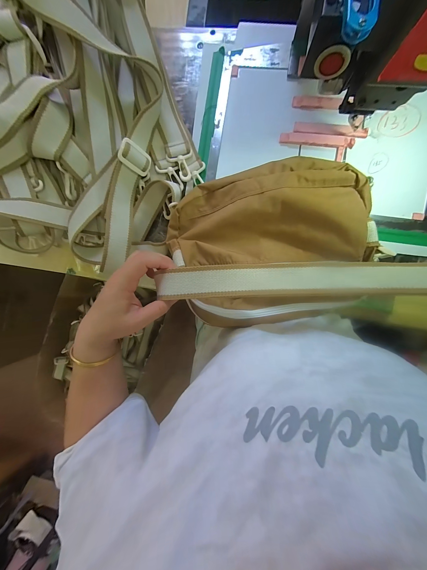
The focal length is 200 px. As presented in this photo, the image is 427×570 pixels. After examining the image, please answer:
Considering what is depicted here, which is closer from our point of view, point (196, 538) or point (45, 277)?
point (196, 538)

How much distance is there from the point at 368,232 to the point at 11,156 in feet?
1.666

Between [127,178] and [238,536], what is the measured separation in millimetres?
402

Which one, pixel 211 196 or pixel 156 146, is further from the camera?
pixel 156 146

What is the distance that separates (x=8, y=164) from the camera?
0.286 metres

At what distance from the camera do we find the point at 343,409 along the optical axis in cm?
16.9

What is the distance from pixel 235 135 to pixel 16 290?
1.050 meters

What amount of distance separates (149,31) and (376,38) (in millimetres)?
304

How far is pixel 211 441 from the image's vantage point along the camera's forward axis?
16.9 centimetres

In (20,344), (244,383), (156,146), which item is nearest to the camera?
(244,383)

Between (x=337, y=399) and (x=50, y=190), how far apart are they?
1.538ft

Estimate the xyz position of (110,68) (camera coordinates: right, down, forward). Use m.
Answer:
(-0.152, -0.320, 0.291)

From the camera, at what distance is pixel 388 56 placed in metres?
0.169

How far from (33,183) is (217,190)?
0.279 metres

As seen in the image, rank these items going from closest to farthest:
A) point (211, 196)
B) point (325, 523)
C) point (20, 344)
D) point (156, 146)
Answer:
point (325, 523) < point (211, 196) < point (156, 146) < point (20, 344)

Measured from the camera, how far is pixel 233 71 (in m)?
0.332

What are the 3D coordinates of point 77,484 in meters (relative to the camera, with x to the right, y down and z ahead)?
(-0.145, 0.212, 0.210)

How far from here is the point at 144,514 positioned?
5.86 inches

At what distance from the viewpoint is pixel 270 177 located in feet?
0.855

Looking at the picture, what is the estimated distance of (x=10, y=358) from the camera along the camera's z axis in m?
0.910

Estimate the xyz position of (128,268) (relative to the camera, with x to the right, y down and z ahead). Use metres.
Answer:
(-0.094, -0.019, 0.218)

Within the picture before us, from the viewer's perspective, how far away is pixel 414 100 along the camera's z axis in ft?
1.039

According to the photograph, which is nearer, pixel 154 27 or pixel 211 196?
pixel 211 196
